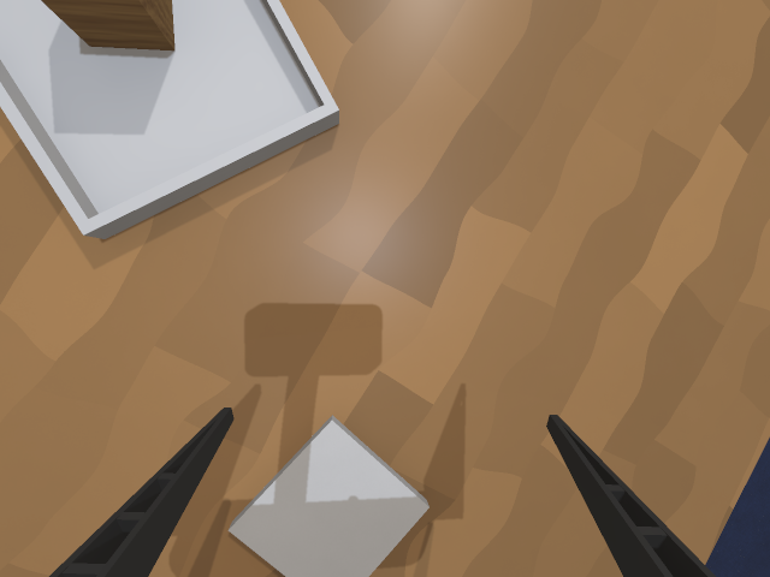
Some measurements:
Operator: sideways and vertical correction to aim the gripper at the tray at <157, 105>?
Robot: Move 11.0 cm to the left and 10.4 cm up to align with the tray at <157, 105>.
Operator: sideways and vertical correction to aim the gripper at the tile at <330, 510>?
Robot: Move 2.9 cm to the left and 8.4 cm down to align with the tile at <330, 510>.
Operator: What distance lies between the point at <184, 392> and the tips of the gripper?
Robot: I estimate 11.1 cm.
